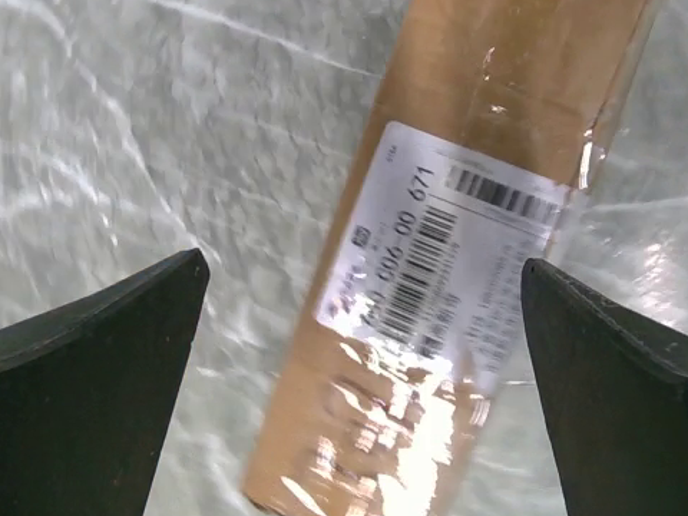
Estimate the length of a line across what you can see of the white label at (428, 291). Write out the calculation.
True size: about 7.7 cm
Opposite edges: (401, 366), (480, 154)
Size in the image = sqrt((480 - 401)^2 + (366 - 154)^2) = 226 px
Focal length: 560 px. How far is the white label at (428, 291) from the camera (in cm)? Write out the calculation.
Distance = focal length * true size / size in the image = 560 * 7.7 / 226 = 19.1 cm
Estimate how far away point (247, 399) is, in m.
0.28
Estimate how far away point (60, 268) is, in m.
0.30
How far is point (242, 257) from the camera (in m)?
0.28
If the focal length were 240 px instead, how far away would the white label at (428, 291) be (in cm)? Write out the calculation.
Distance = focal length * true size / size in the image = 240 * 7.7 / 226 = 8.2 cm
